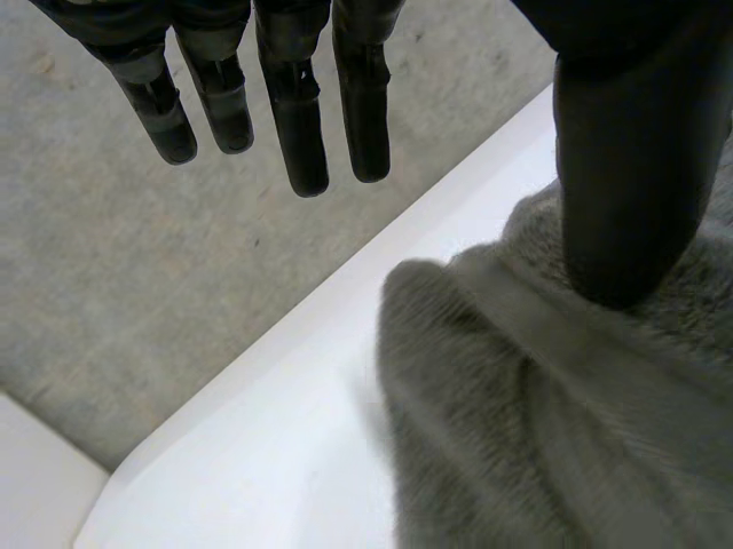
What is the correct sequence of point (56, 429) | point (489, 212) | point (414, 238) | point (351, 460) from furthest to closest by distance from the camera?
point (56, 429), point (414, 238), point (489, 212), point (351, 460)

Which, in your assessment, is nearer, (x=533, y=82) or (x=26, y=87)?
(x=26, y=87)

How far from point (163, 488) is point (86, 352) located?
0.885 ft

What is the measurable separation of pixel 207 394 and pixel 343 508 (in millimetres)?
408

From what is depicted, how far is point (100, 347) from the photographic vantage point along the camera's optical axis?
1.917 feet

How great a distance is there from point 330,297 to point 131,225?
271 mm

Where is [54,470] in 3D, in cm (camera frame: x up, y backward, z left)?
(-22.9, -53.0, 37.3)

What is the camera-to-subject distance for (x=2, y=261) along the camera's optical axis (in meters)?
0.541

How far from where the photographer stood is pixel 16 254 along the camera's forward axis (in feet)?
1.780

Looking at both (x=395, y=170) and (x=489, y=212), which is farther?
(x=395, y=170)

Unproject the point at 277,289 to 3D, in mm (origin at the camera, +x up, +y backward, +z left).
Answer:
(-16, -620, 124)

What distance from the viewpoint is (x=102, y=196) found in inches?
21.69

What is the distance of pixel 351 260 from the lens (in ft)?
2.025

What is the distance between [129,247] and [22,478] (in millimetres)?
282

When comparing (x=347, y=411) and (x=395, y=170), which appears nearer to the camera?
(x=347, y=411)

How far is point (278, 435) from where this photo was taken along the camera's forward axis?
1.068 feet

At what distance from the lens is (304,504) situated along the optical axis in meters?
0.238

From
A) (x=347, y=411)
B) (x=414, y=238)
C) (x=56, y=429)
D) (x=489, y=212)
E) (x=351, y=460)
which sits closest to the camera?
(x=351, y=460)

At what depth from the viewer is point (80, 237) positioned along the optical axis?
1.819 ft

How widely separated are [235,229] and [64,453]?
0.356m

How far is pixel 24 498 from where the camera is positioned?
47.4cm

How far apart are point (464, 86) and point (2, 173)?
0.590 metres

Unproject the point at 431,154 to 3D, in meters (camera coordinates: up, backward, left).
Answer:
(0.174, -0.632, -0.089)
